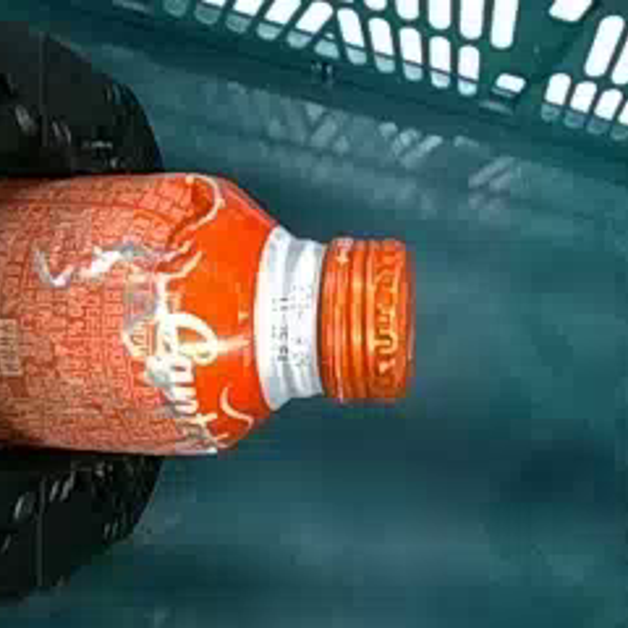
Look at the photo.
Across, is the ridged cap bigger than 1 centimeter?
Yep

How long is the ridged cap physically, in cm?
4 centimeters

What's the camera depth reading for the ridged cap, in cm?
14 centimeters

